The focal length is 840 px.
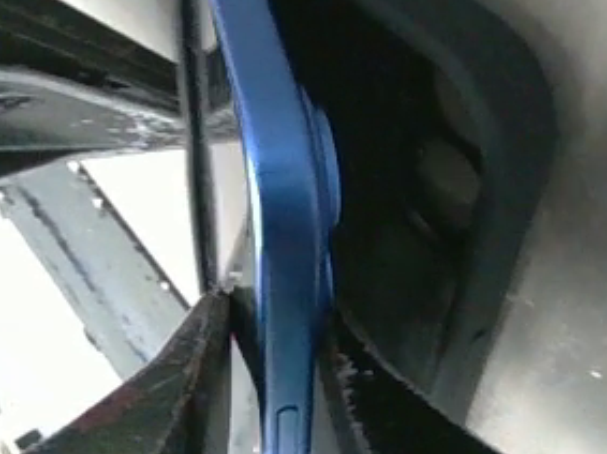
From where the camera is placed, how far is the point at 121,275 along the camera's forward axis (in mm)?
301

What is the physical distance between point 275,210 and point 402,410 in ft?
0.087

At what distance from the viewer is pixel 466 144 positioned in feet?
0.383

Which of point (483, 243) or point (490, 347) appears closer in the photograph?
point (483, 243)

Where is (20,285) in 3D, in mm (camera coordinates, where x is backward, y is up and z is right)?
(-472, -33, -159)

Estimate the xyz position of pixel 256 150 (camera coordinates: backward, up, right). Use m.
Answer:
(-0.097, 0.009, -0.005)

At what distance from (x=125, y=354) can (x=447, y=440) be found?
0.269m

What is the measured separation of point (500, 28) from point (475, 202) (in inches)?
0.88

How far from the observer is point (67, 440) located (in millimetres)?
83

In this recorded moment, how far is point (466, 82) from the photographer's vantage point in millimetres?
100

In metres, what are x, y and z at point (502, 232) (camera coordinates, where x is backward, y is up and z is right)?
(-0.113, -0.001, 0.027)

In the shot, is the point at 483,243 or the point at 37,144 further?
the point at 37,144

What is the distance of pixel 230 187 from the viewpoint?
189 mm

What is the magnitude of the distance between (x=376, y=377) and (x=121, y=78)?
8.7 centimetres

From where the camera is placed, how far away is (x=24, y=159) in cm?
17.8

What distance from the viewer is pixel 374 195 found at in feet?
0.442

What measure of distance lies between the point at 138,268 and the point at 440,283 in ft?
0.563

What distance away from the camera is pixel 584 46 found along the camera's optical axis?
9.8 centimetres

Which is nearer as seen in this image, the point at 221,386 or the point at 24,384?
the point at 221,386

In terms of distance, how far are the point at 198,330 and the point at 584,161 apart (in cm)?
5.7

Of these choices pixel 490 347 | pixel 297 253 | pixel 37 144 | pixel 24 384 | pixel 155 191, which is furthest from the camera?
pixel 24 384

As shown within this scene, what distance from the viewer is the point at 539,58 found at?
0.104m

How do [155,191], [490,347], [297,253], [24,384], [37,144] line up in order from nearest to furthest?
[297,253] → [490,347] → [37,144] → [155,191] → [24,384]
